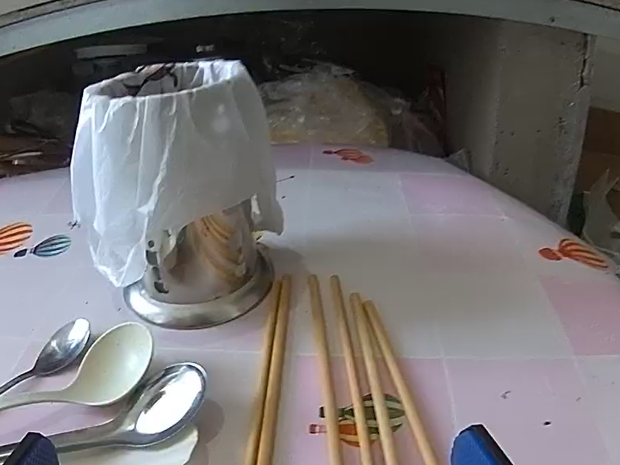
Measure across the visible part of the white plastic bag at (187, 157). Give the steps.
Physical size ≈ 13.3 cm
Endpoints: (73, 198), (267, 130)
Size in the image = √((267 − 73)² + (198 − 130)²) = 206 px
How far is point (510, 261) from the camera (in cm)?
37.8
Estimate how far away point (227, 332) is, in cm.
34.1
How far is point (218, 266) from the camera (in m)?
0.339
